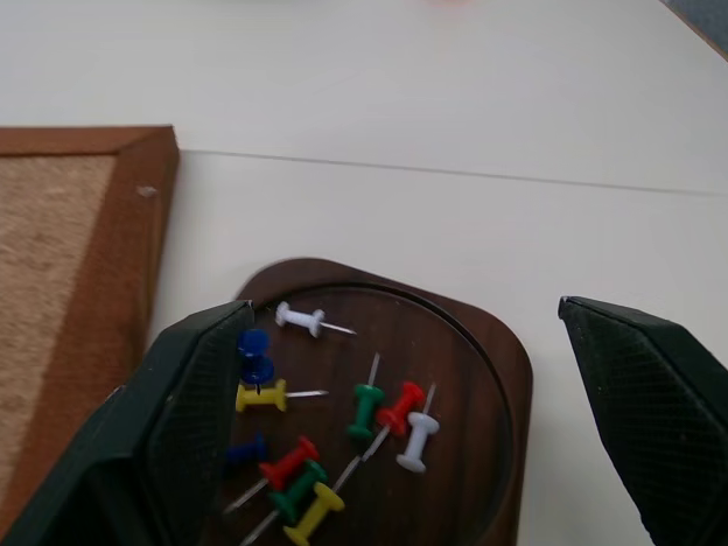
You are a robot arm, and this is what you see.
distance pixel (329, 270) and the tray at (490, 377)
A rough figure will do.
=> 65 mm.
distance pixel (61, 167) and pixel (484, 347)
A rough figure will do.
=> 172 mm.
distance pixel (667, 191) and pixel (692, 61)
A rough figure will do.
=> 196 mm.
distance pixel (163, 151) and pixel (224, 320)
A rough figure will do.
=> 128 mm.
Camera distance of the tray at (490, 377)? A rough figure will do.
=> 143 mm.
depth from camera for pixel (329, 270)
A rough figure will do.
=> 164 mm.
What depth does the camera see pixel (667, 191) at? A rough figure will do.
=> 230 mm.
